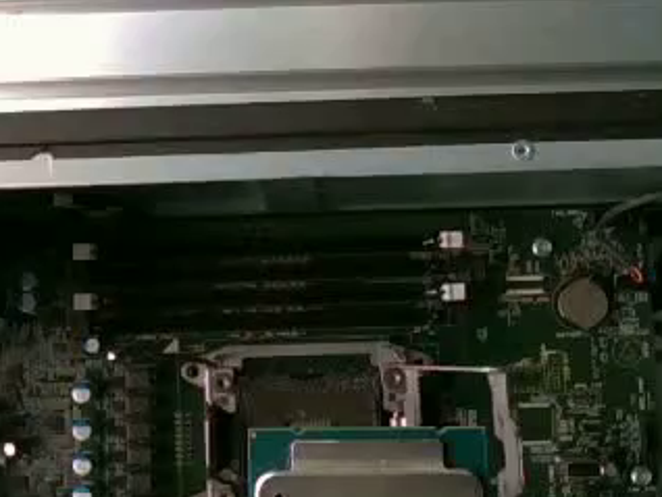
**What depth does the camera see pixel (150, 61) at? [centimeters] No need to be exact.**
Estimated at 36 cm.

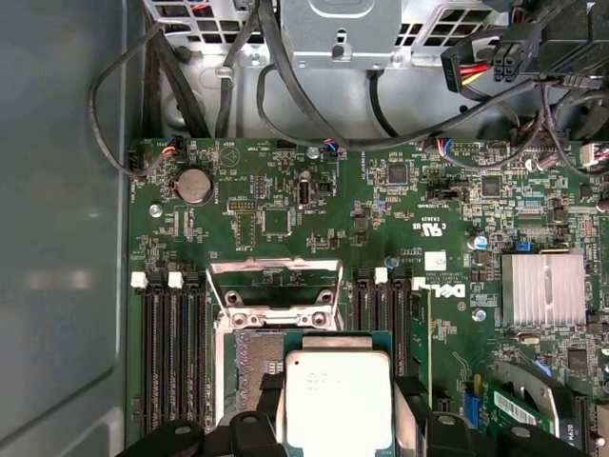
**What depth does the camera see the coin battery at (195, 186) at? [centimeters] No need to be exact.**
Estimated at 22 cm.

